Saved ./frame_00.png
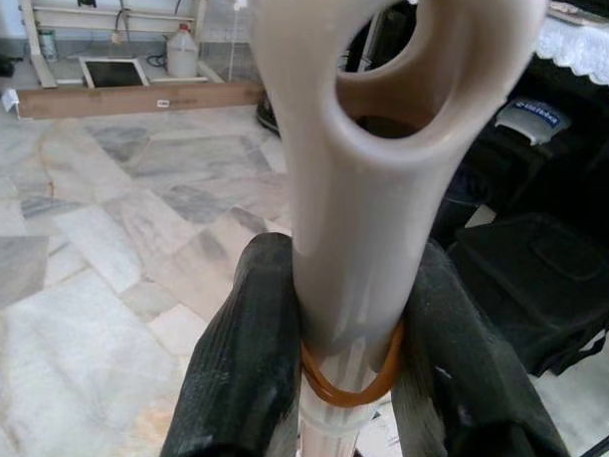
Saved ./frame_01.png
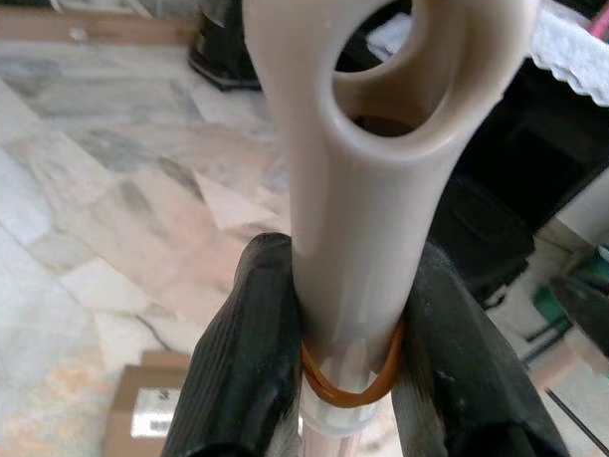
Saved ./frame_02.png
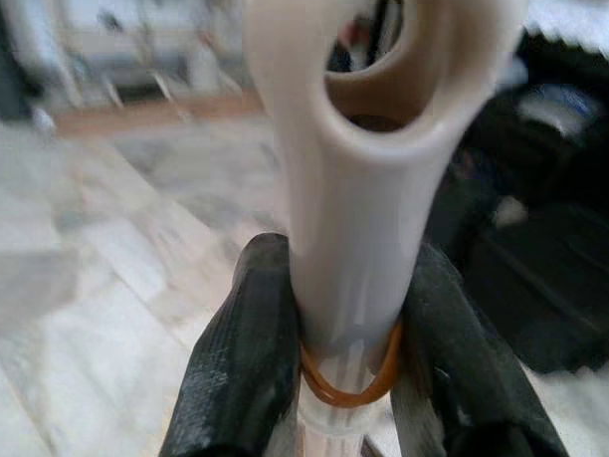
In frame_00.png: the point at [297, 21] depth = 0.068 m
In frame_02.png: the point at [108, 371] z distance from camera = 0.896 m
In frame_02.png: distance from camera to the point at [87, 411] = 0.840 m
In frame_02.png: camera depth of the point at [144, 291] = 1.053 m
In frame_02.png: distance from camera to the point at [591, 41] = 1.119 m
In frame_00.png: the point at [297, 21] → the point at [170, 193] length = 1.318 m
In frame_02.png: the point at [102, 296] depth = 1.026 m
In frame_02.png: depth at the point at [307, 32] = 0.062 m
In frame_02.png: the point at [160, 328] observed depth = 0.980 m
